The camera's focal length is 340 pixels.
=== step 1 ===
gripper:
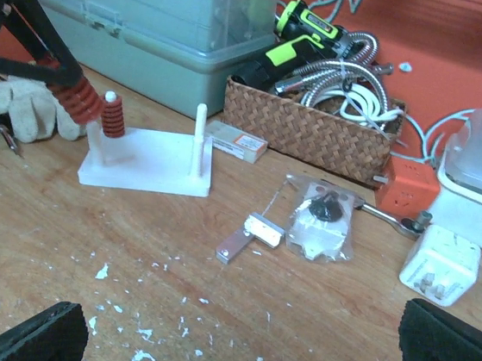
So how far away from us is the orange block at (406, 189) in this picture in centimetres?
43.2 cm

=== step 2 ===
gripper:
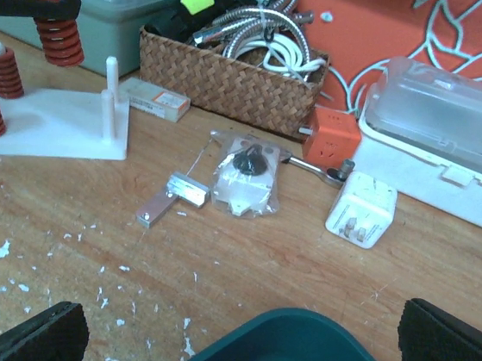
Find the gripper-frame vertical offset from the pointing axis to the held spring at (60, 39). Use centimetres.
6.9 cm up

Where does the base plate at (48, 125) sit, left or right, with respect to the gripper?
left

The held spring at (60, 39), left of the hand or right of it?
left

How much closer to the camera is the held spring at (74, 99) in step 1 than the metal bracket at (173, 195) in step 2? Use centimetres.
10.4 cm

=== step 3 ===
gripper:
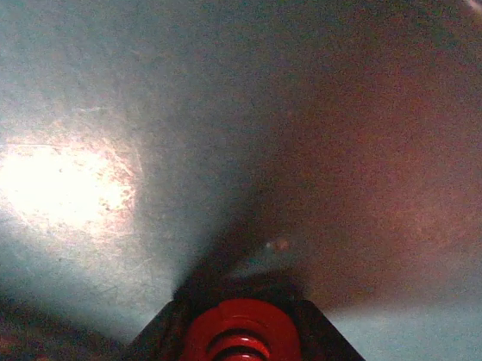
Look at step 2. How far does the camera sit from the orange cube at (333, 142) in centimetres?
43.9 cm

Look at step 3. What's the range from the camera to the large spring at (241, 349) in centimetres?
8.7 cm

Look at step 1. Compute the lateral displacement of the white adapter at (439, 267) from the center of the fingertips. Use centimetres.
19.6 cm right

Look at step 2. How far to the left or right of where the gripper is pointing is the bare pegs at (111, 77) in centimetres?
16.6 cm left

